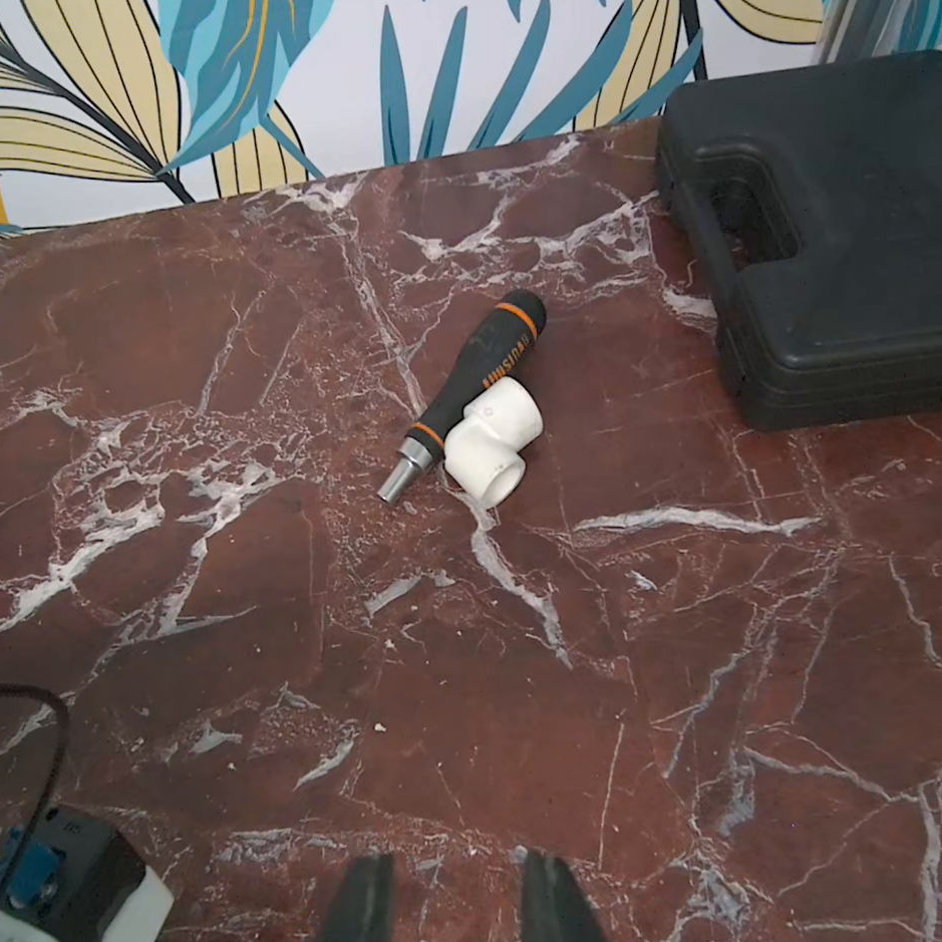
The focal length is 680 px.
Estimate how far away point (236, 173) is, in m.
0.555
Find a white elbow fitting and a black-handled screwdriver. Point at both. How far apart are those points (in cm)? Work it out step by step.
White elbow fitting: at (500, 427), depth ≈ 37.7 cm
Black-handled screwdriver: at (506, 335), depth ≈ 40.5 cm
Offset in the image plane ≈ 5.5 cm
Depth offset = 40.5 - 37.7 = 2.8 cm
Straight-line distance = √(offset in the image plane² + depth offset²) = √(5.5² + 2.8²) = 6.2 cm
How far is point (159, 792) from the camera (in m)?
0.335
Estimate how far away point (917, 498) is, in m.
0.369
